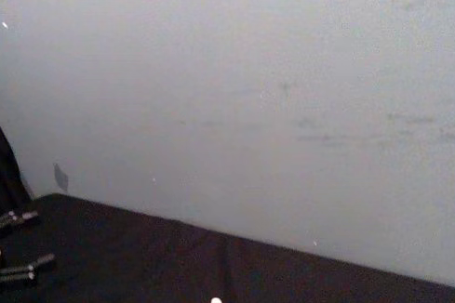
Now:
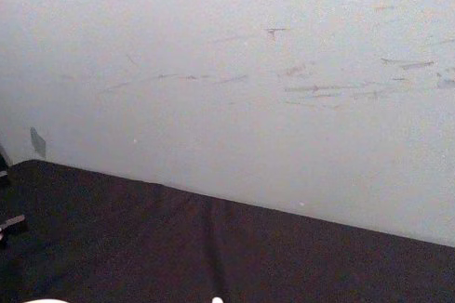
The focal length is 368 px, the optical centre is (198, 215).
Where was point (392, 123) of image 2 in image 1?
[398, 171]
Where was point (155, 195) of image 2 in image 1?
[173, 231]
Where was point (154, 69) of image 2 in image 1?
[175, 115]
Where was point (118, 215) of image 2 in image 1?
[138, 250]
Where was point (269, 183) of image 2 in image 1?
[282, 222]
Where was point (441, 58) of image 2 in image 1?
[441, 115]
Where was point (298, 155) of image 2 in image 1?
[310, 197]
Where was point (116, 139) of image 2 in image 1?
[136, 177]
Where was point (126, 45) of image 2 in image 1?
[148, 93]
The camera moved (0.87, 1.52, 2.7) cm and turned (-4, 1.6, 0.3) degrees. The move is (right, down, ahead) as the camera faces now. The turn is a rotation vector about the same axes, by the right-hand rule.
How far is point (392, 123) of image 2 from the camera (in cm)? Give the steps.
In image 1: (398, 171)
Lens distortion: small
Without the rotation = (398, 171) rotated by (4, -1.6, -0.3) degrees = (387, 145)
Parallax in y = 145 − 123 = 22 px
Pixels from centre = 145 − 215 = -70 px
Depth = (focal length × move down − pixels from centre × move ahead) / parallax = (368 × 1.52 − (-70) × 2.7) / 22 = (559.36 − (-189)) / 22 = 748.36 / 22 = 34.0 cm
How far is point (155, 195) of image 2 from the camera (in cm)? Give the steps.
In image 1: (173, 231)
Lens distortion: small
Without the rotation = (173, 231) rotated by (4, -1.6, -0.3) degrees = (163, 205)
Parallax in y = 205 − 195 = 10 px
Pixels from centre = 205 − 215 = -10 px
Depth = (focal length × move down − pixels from centre × move ahead) / parallax = (368 × 1.52 − (-10) × 2.7) / 10 = (559.36 − (-27)) / 10 = 586.36 / 10 = 58.6 cm
